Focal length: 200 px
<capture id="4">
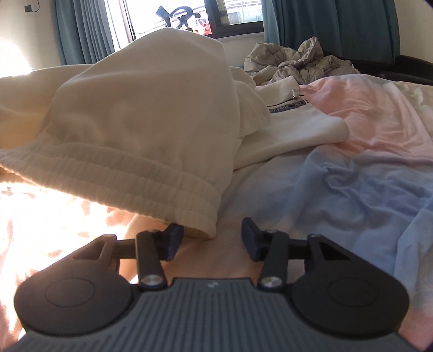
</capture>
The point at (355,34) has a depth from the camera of 946 millimeters.
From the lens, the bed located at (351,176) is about 185 millimeters away.
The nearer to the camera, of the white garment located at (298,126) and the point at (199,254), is the point at (199,254).
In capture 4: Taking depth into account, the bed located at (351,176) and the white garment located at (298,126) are 120 millimeters apart.
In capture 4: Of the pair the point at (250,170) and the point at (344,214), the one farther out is the point at (250,170).
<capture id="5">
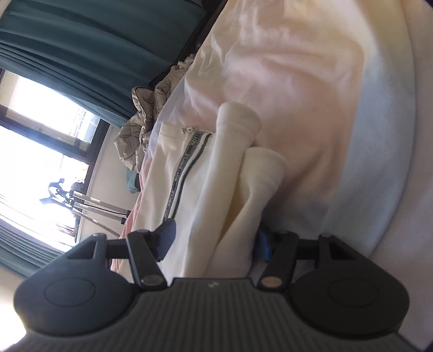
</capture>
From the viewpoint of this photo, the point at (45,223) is 1412 millimeters away.
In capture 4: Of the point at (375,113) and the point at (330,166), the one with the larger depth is the point at (375,113).
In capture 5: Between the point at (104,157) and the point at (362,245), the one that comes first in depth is the point at (362,245).
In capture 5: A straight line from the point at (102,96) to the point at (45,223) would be 1348 millimeters long.
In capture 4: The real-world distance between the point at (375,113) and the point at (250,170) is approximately 294 millimeters.
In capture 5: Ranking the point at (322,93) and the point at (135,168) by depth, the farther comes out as the point at (135,168).
